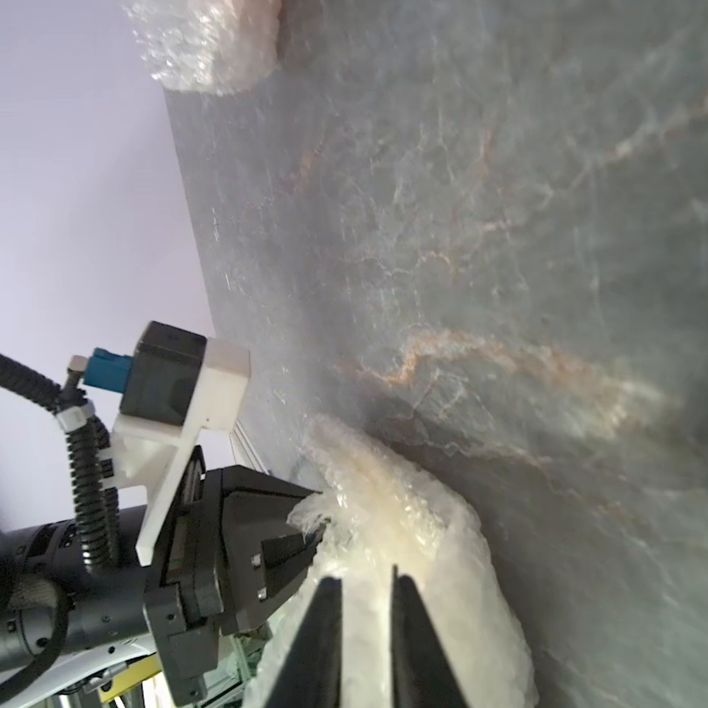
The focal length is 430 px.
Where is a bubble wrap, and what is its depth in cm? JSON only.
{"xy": [207, 30], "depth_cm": 18.4}
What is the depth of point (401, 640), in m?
0.075
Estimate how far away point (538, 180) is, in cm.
10.6
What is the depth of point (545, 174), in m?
0.104
